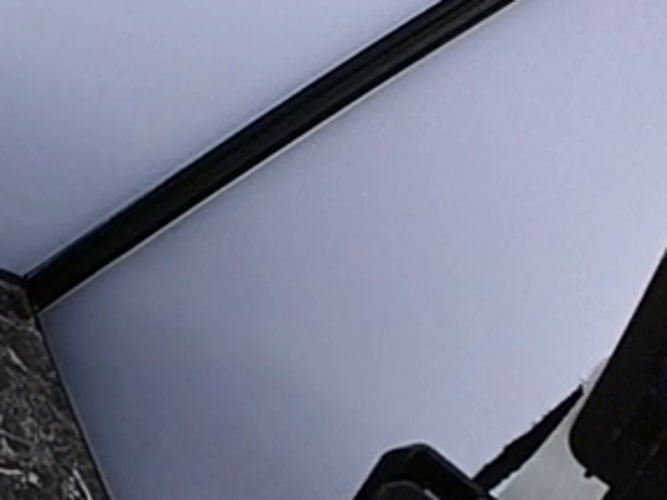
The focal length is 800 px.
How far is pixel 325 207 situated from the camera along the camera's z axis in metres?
0.800

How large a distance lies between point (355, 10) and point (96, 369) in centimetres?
45.7

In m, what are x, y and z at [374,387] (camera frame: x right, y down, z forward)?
(0.039, 0.128, 0.737)

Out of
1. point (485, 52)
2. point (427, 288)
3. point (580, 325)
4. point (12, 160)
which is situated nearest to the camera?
point (12, 160)

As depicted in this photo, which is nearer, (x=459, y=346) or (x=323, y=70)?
(x=459, y=346)

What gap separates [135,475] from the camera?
0.770m

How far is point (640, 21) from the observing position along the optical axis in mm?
762

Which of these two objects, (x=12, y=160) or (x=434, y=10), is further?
(x=434, y=10)

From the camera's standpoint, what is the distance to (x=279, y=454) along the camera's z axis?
2.433ft

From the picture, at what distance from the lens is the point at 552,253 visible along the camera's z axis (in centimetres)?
72.8

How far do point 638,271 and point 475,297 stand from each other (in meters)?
0.155

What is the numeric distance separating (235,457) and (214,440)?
0.028m

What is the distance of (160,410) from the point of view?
78.4 centimetres

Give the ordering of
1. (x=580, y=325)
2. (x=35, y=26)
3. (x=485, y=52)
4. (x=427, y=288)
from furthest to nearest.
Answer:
(x=485, y=52), (x=427, y=288), (x=580, y=325), (x=35, y=26)

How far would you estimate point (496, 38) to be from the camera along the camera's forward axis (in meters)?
0.800

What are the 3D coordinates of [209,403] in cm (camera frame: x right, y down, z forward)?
(-12.2, 15.3, 77.2)

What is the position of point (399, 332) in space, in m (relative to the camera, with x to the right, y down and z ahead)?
(0.062, 0.076, 0.745)

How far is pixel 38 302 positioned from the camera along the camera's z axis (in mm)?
833

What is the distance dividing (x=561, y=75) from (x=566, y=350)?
0.273 m

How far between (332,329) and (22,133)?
0.341 m

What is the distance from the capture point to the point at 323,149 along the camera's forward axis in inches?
32.25

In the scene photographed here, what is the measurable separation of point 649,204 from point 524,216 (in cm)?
12.1
